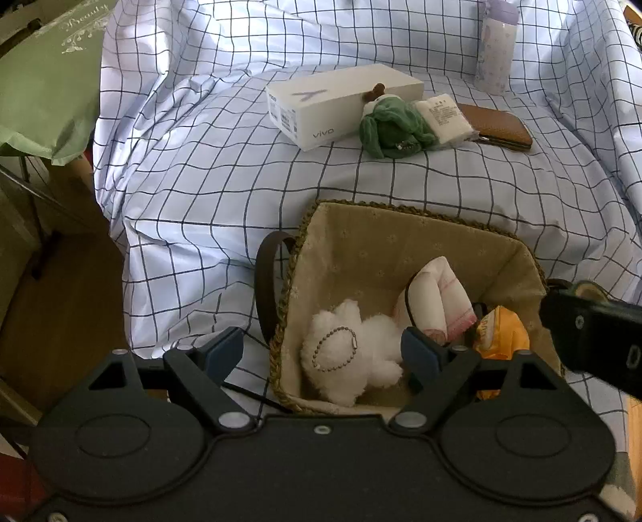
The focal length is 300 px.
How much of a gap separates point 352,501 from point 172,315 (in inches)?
12.58

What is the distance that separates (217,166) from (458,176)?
26.0cm

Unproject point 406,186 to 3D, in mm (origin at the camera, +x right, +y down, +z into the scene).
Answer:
(78, -69, 266)

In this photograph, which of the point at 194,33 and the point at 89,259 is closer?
the point at 194,33

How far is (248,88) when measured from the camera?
0.414m

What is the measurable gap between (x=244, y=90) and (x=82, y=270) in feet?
3.716

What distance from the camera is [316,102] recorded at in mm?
273

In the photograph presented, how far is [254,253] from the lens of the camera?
28.6 cm

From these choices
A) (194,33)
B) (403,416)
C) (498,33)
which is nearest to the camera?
(403,416)

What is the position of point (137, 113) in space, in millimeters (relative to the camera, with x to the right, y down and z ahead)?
(-272, -214, 336)

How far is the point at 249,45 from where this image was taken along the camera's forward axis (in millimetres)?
445

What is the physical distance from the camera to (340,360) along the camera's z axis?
0.598 ft

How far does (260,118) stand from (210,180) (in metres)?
0.125

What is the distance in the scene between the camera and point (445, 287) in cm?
23.5

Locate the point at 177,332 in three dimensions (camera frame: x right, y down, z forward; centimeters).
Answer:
(-14.6, 7.2, 26.7)

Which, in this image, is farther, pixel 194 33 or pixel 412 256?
pixel 194 33

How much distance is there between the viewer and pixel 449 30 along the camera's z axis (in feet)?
1.281

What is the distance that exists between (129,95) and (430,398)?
17.94 inches

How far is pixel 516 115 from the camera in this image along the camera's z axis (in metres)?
0.358

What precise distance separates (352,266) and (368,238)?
0.037 m

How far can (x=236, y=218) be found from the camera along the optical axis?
273 millimetres

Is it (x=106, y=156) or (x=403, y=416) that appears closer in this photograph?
(x=403, y=416)

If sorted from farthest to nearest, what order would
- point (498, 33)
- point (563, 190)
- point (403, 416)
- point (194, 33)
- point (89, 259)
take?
point (89, 259), point (194, 33), point (498, 33), point (563, 190), point (403, 416)
